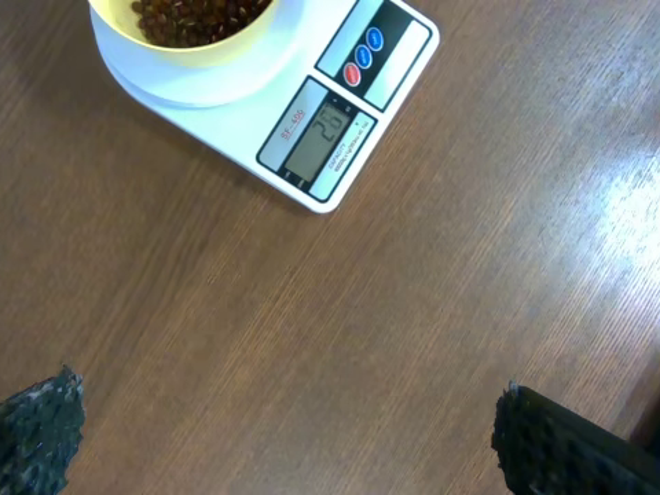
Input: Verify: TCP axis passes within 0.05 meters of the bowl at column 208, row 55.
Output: Nope
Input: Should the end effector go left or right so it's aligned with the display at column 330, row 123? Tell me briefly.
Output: Confirmed: right.
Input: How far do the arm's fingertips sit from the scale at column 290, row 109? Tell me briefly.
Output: I'd put it at 0.235 meters.
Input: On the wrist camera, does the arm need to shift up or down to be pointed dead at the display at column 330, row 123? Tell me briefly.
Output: Looks like up.
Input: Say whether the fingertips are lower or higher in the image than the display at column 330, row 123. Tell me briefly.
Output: In the image, the fingertips appear lower than the display at column 330, row 123.
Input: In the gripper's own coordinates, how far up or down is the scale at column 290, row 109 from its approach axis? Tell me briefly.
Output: Move the gripper 0.025 meters up.
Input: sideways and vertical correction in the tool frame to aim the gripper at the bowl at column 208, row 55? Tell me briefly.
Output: Shift 0.049 meters left and 0.060 meters up.
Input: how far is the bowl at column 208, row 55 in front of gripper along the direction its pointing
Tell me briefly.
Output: Roughly 0.199 meters ahead of the tips.
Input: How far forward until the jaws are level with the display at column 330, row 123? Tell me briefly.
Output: Approximately 0.231 meters.
